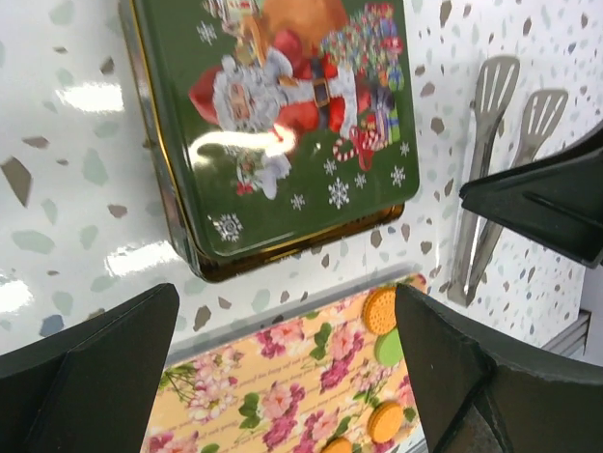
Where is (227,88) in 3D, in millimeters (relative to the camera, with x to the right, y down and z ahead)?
(-38, -71, 194)

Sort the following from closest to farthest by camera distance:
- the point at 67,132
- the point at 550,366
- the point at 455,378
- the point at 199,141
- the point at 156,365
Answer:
the point at 550,366, the point at 455,378, the point at 156,365, the point at 199,141, the point at 67,132

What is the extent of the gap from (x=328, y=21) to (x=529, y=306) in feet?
1.795

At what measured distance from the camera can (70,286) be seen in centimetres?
23.2

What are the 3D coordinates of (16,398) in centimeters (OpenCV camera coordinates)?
(-4.8, 2.9, 6.4)

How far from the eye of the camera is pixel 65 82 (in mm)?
208

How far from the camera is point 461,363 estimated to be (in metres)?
0.088

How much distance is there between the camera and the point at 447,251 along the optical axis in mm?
431

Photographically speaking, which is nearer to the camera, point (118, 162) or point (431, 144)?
point (118, 162)

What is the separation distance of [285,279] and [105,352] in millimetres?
229

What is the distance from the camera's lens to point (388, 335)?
388 mm

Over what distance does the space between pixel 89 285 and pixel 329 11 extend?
0.731ft

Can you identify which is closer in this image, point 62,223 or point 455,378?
point 455,378

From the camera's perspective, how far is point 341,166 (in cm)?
23.7

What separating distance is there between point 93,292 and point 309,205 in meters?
0.149

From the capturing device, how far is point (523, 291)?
55.2 centimetres

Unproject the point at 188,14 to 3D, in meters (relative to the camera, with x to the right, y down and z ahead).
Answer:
(-0.054, -0.101, 0.179)

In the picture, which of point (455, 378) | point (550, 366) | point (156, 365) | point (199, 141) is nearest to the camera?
point (550, 366)

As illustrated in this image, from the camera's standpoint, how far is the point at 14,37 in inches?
7.62

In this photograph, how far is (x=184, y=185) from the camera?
0.631 ft

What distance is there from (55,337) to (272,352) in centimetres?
24.9

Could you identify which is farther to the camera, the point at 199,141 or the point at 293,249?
the point at 293,249

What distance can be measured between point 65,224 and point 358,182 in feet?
0.596
